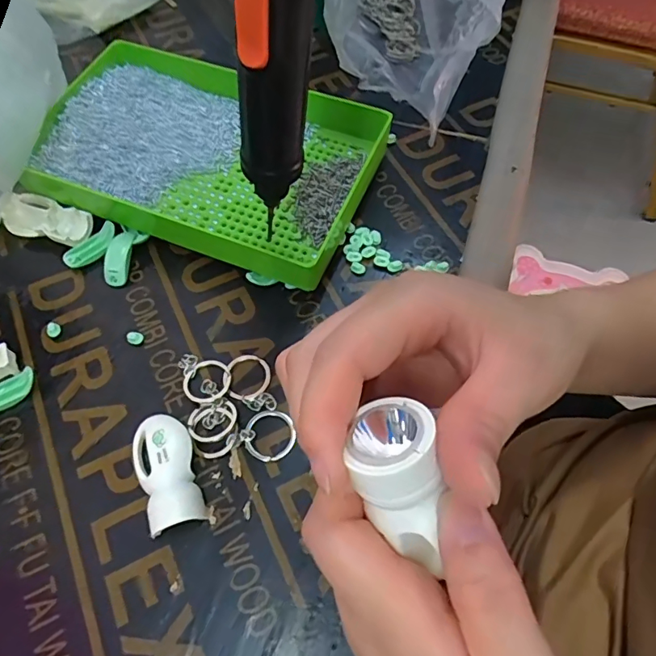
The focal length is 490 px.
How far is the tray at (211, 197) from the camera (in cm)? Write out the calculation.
Endpoints: (52, 107), (354, 214)
Real size ≈ 24.4 cm
Size in the image = √((354 - 52)² + (214 - 107)²) = 320 px
Depth = focal length × real size / size in the image = 490 × 24.4 / 320 = 37.4 cm
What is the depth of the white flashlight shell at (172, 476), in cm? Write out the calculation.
Endpoints: (151, 415), (180, 523)
Real size ≈ 6.2 cm
Size in the image = √((180 - 151)² + (523 - 415)²) = 112 px
Depth = focal length × real size / size in the image = 490 × 6.2 / 112 = 27.1 cm
